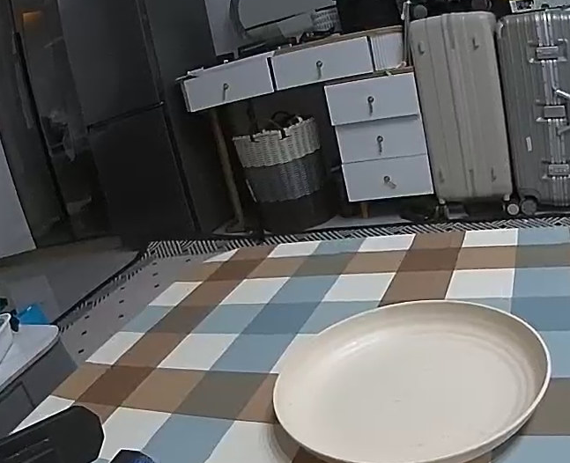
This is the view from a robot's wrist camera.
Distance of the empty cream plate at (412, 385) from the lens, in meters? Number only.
0.43
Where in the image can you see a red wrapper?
Can't see any red wrapper
